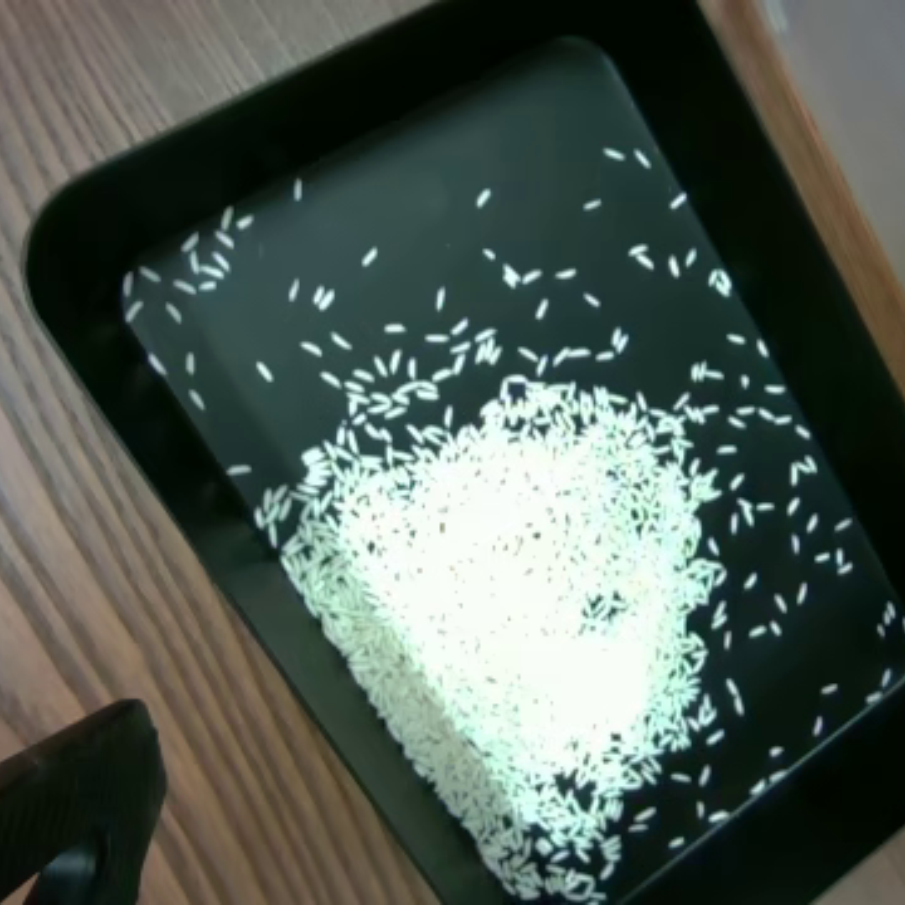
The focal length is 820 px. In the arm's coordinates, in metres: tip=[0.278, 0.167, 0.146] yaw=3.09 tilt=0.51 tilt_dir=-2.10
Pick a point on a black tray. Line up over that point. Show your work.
Black tray: at (66, 245)
Where the gripper would land: (430, 565)
Gap right in the picture ≈ -0.090 m
Gap up in the picture ≈ 0.083 m
Picture right, in the arm's axes = (cos(yaw), sin(yaw)) = (cos(3.09), sin(3.09)) = (-0.999, 0.052)
Picture up, in the arm's axes = (-sin(yaw), cos(yaw)) = (-0.052, -0.999)
Move = gap right × picture right + gap up × picture up = -0.090 × (-0.999, 0.052) + 0.083 × (-0.052, -0.999) = (0.086, -0.088) m
Goal = tip + move = (0.278, 0.167) + (0.086, -0.088) = (0.364, 0.079) m
Length of the move = √(0.086² + (-0.088)²) = 0.123 m
Lined up before moving (within 0.02 m)? 0.123 ≥ 0.02, so no
